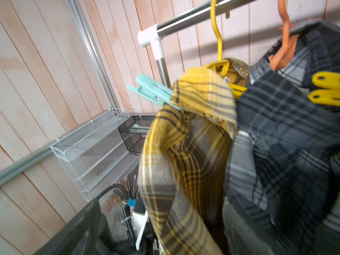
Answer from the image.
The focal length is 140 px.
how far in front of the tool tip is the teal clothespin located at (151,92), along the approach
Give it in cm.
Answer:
10.3 centimetres in the pointing direction.
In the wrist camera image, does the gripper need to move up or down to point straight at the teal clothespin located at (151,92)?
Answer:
Direction: up.
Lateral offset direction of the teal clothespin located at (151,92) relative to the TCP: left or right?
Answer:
Going by the photo, left.
